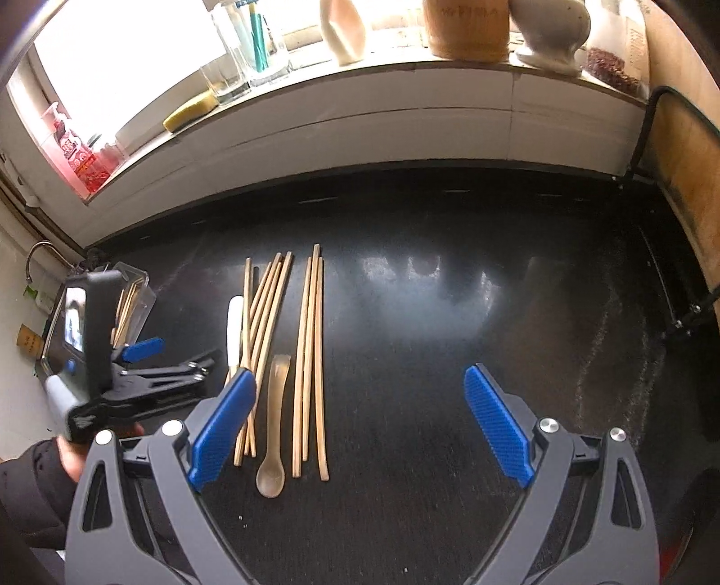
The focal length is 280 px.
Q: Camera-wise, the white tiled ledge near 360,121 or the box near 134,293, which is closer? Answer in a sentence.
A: Depth-wise, of the white tiled ledge near 360,121 and the box near 134,293, the nearer is the white tiled ledge.
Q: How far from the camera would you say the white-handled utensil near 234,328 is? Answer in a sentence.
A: The white-handled utensil near 234,328 has a depth from the camera of 11.3 inches.
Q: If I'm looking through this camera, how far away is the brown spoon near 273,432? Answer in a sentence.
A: The image puts the brown spoon near 273,432 at a depth of 9.0 inches.
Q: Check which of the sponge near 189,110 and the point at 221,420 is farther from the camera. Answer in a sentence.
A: Of the sponge near 189,110 and the point at 221,420, the camera is farther from the sponge near 189,110.
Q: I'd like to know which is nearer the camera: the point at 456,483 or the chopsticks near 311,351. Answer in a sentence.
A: From the camera's viewpoint, the closer of the point at 456,483 and the chopsticks near 311,351 is the point at 456,483.
